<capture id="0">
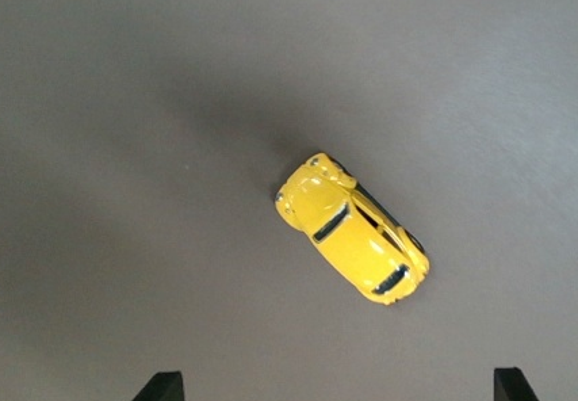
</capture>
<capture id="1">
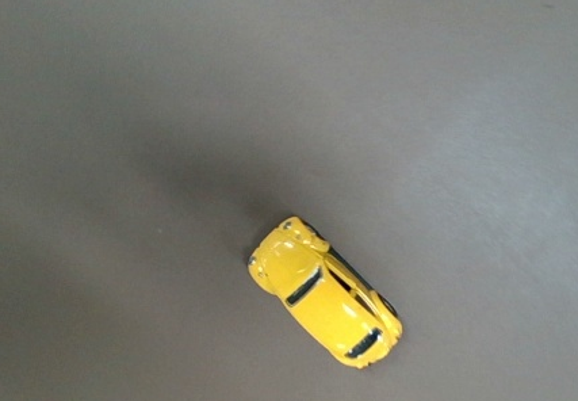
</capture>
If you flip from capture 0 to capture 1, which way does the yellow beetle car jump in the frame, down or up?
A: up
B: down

B

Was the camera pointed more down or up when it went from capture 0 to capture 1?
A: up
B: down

A

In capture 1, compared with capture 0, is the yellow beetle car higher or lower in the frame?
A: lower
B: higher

A

